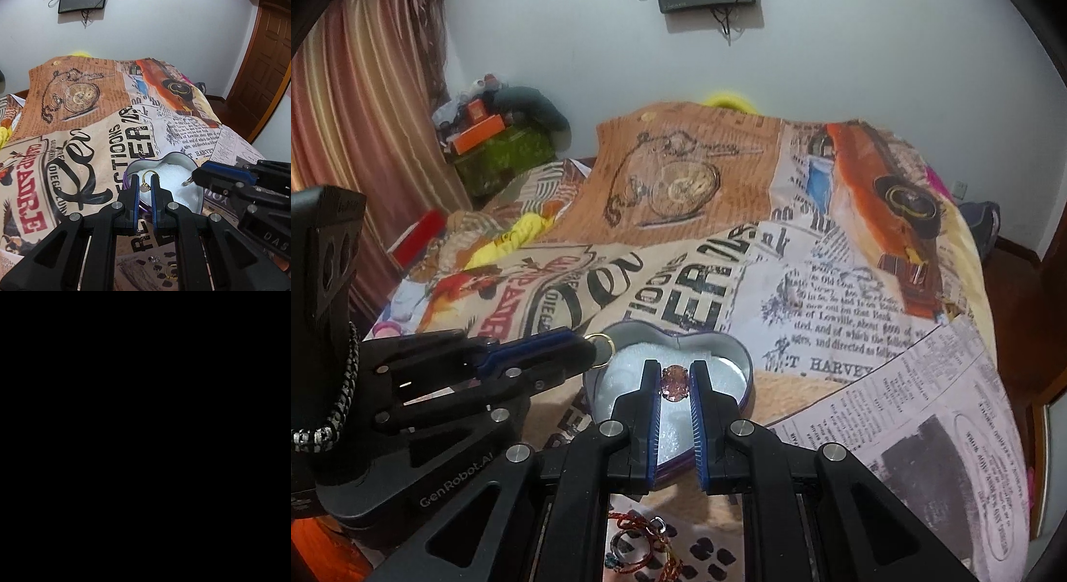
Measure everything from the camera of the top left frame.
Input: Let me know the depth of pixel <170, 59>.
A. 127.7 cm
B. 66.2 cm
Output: A. 127.7 cm
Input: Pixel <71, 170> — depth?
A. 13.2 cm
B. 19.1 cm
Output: B. 19.1 cm
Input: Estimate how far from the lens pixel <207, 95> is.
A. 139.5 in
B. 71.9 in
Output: B. 71.9 in
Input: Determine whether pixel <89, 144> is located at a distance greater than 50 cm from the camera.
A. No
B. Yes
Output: A. No
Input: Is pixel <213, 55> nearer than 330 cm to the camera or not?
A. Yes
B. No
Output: A. Yes
